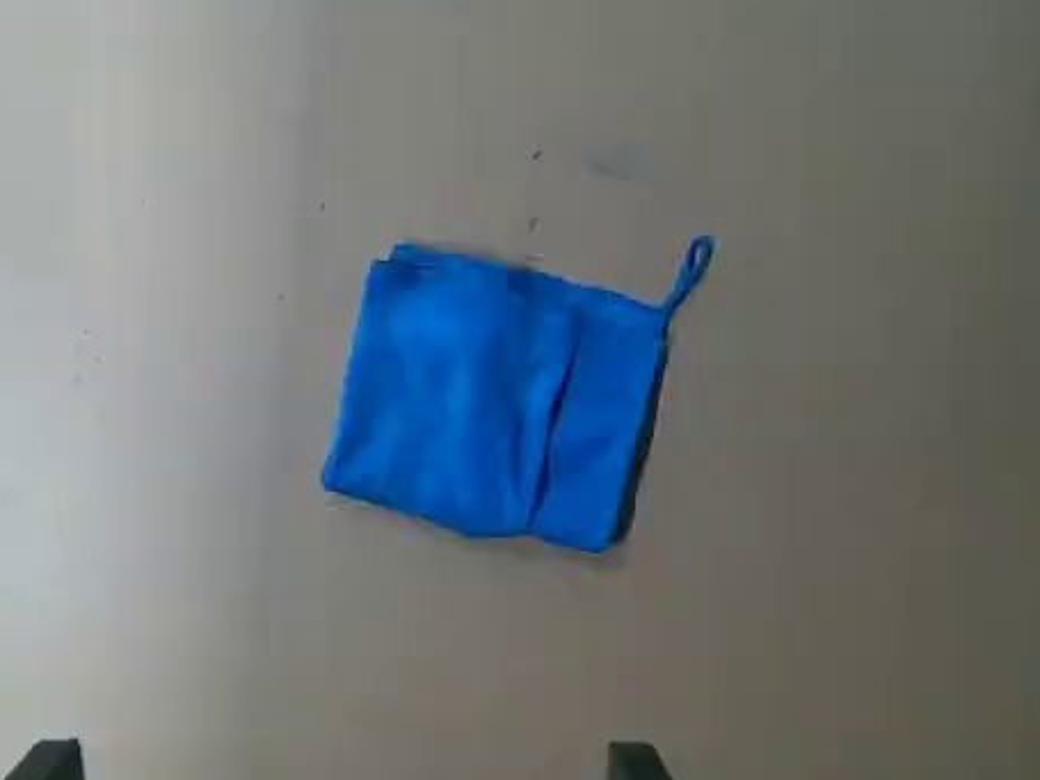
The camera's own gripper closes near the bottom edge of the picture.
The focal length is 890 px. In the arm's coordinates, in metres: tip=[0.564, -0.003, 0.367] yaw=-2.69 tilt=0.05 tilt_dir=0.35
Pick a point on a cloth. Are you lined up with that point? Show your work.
Cloth: at (501, 380)
Going straight down, the gripper lands at: (416, 469)
Offset right in the picture ≈ 0.048 m
Offset up in the picture ≈ 0.050 m
Picture right, in the arm's axes = (cos(yaw), sin(yaw)) = (cos(-2.69), sin(-2.69)) = (-0.900, -0.436)
Picture up, in the arm's axes = (-sin(yaw), cos(yaw)) = (0.436, -0.900)
Move = offset right × picture right + offset up × picture up = 0.048 × (-0.900, -0.436) + 0.050 × (0.436, -0.900) = (-0.021, -0.066) m
Goal = tip + move = (0.564, -0.003) + (-0.021, -0.066) = (0.543, -0.069) m
Length of the move = √((-0.021)² + (-0.066)²) = 0.069 m
Lined up (within 0.02 m)? 0.069 ≥ 0.02, so no
